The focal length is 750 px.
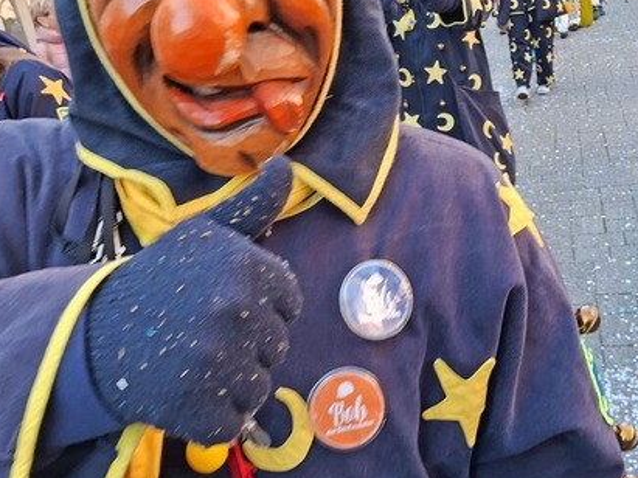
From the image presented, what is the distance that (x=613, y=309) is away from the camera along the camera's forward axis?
345cm

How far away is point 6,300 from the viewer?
80 centimetres

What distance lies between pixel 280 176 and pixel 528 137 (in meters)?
5.66

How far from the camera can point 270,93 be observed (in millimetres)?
868

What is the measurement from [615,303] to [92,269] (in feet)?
10.4

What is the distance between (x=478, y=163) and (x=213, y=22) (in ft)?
1.47

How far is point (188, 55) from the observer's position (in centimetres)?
80

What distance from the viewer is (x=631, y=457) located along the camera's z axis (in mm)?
2586

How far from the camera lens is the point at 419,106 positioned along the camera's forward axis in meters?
3.52

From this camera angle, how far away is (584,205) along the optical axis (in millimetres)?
4604

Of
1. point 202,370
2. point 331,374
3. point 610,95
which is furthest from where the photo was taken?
point 610,95

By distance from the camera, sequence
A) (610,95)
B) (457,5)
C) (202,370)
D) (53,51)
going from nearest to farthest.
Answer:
(202,370) < (457,5) < (53,51) < (610,95)

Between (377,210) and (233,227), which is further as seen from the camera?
(377,210)

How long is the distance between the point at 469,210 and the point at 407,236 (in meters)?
0.10

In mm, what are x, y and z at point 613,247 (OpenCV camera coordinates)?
(1626, 48, 4025)

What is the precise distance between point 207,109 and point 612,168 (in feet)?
15.6

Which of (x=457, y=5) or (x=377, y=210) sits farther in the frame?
(x=457, y=5)

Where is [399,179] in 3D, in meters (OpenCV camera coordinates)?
(0.11, -0.08, 1.01)

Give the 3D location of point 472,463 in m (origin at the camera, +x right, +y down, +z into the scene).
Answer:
(0.22, 0.32, 1.06)

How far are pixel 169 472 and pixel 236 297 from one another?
1.16 feet

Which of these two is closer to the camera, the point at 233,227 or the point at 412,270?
the point at 233,227

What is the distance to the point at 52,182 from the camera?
3.37ft

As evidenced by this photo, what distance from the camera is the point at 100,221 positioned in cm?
99
